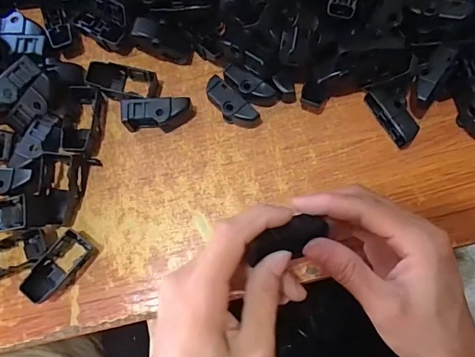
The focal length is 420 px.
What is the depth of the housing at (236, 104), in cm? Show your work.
Endpoints: (208, 80), (257, 126)
Actual size: about 5.0 cm
Size in the image = sqrt((257 - 208)^2 + (126 - 80)^2) = 67 px
Distance = focal length * actual size / size in the image = 420 * 5.0 / 67 = 31.3 cm
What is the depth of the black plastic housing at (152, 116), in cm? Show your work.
Endpoints: (120, 115), (194, 113)
Actual size: about 5.5 cm
Size in the image = sqrt((194 - 120)^2 + (115 - 113)^2) = 74 px
Distance = focal length * actual size / size in the image = 420 * 5.5 / 74 = 31.2 cm
